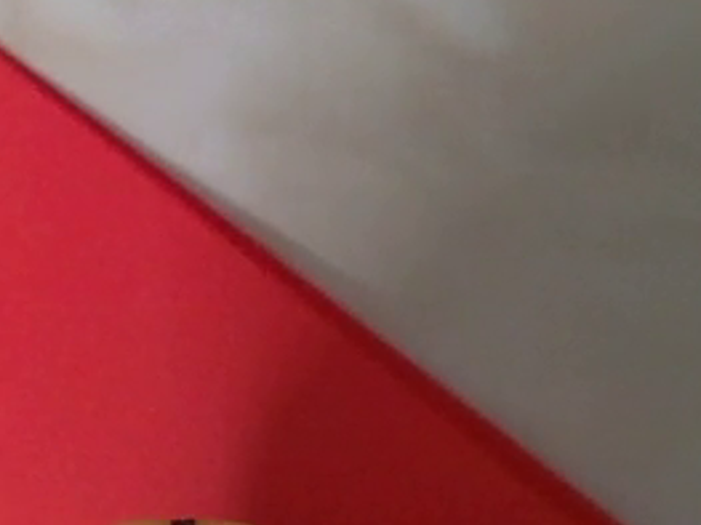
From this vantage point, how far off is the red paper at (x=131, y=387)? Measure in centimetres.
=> about 10.8 cm
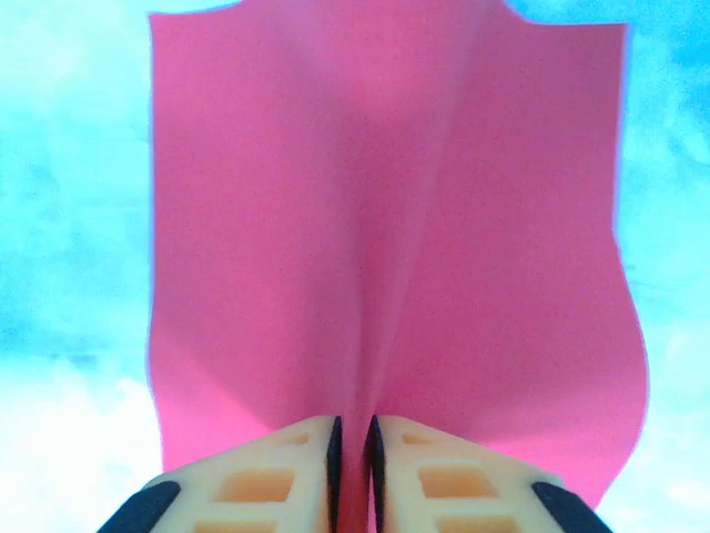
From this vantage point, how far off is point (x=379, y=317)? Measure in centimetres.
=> about 13.0 cm
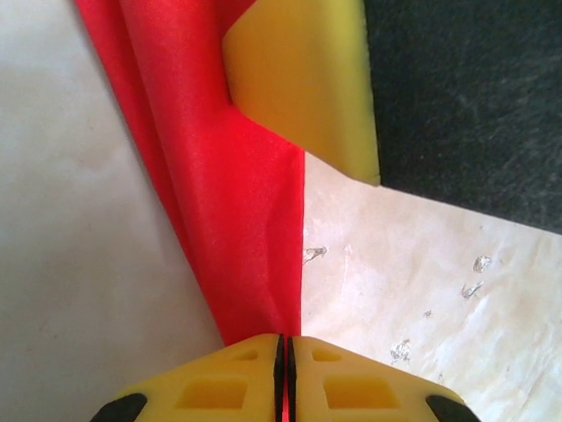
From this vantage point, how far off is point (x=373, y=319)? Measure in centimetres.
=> about 12.1 cm
